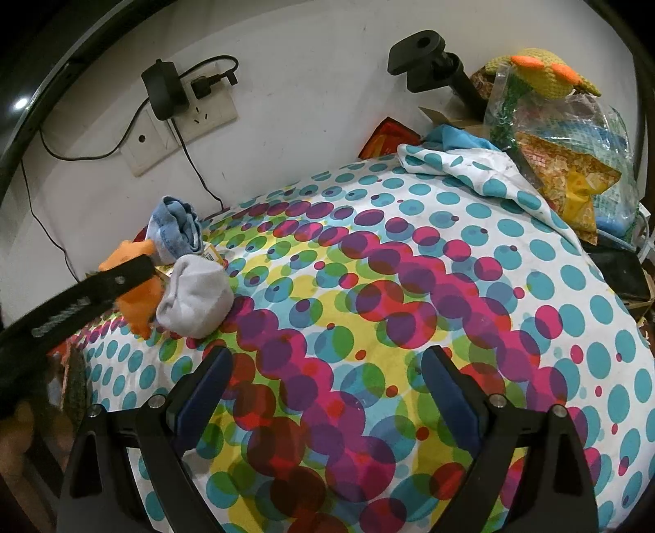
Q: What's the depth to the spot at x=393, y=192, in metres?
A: About 0.244 metres.
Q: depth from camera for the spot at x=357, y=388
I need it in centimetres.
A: 12.6 centimetres or so.
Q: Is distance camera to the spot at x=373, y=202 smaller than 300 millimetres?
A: yes
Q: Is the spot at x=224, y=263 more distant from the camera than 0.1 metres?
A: yes
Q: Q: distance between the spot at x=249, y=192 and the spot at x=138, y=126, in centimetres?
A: The distance is about 19.3 centimetres.
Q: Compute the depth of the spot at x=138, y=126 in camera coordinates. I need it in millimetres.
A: Its depth is about 214 millimetres.
